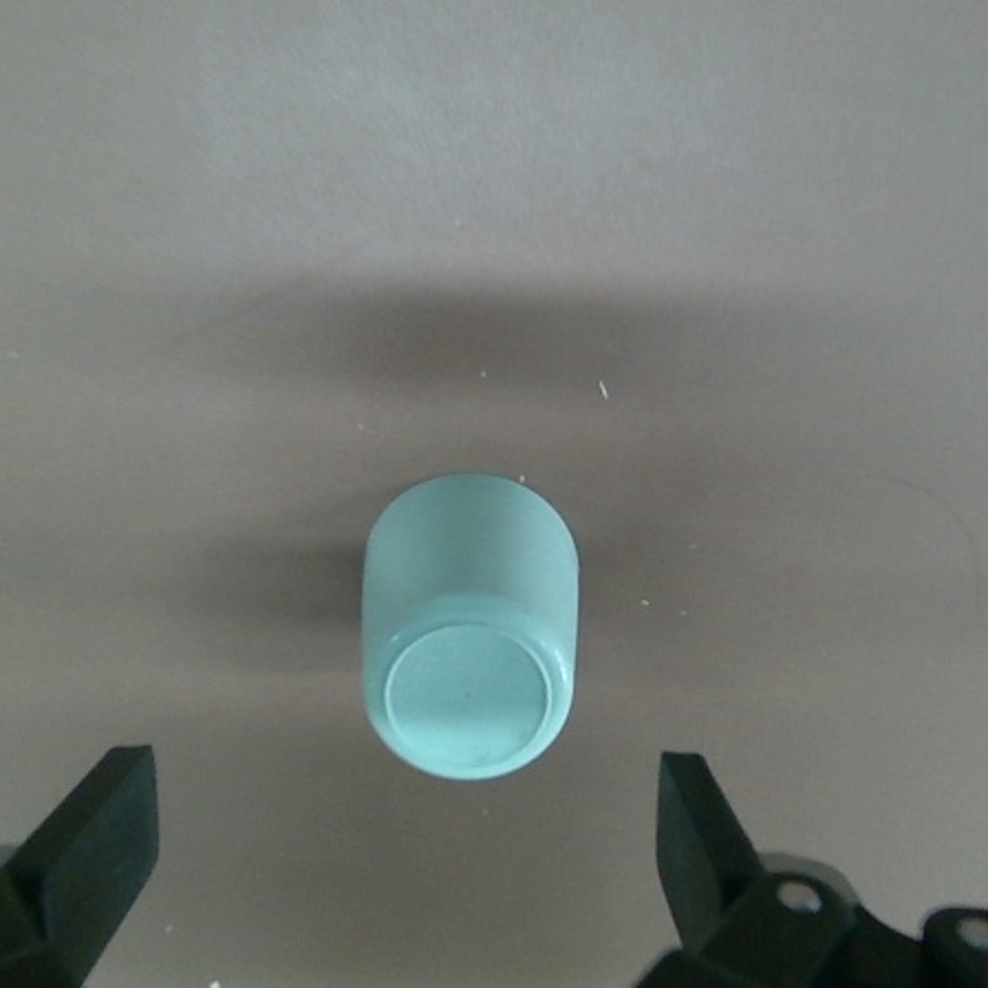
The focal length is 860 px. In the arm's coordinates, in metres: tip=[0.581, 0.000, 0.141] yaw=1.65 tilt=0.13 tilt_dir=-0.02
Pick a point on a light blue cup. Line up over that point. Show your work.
Light blue cup: at (470, 556)
Spot straight below the gripper: (430, 645)
Gap right in the image: about 0.010 m
Gap up in the image: about 0.011 m
Image right, in the arm's axes = (cos(yaw), sin(yaw)) = (cos(1.65), sin(1.65)) = (-0.079, 0.997)
Image up, in the arm's axes = (-sin(yaw), cos(yaw)) = (-0.997, -0.079)
Move = gap right * image right + gap up * image up = 0.010 * (-0.079, 0.997) + 0.011 * (-0.997, -0.079) = (-0.012, 0.009) m
Goal = tip + move = (0.581, 0.000) + (-0.012, 0.009) = (0.569, 0.009) m
Length of the move = sqrt((-0.012)^2 + 0.009^2) = 0.015 m
Lined up before the move (within 0.02 m)? 0.015 < 0.02, so yes
